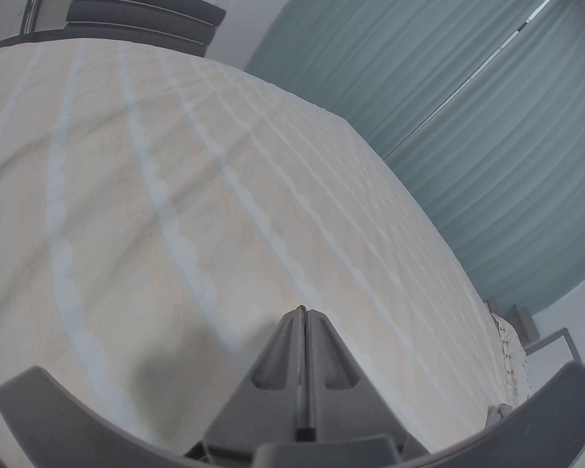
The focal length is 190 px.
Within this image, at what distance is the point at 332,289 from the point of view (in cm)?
18.5

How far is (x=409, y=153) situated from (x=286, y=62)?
1295 mm

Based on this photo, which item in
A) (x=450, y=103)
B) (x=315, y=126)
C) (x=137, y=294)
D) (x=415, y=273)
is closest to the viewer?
(x=137, y=294)

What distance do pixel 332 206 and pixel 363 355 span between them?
19.5cm

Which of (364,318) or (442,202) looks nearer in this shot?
(364,318)

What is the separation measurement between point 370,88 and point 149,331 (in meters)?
1.520

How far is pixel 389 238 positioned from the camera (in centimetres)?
34.4

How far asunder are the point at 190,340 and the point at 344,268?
166 millimetres

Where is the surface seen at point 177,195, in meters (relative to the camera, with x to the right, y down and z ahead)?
(-0.093, -0.029, 0.141)

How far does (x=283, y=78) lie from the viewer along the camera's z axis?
1367 mm

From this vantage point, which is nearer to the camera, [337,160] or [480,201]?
[337,160]

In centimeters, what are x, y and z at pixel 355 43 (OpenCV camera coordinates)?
(43.3, -134.6, 94.2)

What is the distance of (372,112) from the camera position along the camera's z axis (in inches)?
42.80

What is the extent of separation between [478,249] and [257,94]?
1.511m

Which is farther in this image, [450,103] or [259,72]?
[259,72]

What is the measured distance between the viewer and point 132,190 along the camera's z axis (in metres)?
0.118

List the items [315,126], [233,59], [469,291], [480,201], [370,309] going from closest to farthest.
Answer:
[370,309] < [315,126] < [469,291] < [480,201] < [233,59]

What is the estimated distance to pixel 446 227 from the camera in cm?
105.6

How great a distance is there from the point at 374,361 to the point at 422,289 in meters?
0.226

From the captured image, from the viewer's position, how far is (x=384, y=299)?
0.744 feet

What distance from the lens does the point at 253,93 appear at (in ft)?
1.211

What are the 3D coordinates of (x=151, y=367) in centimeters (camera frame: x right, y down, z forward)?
(-7.4, 7.2, 7.8)

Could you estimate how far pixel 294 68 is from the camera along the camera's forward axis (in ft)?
4.200
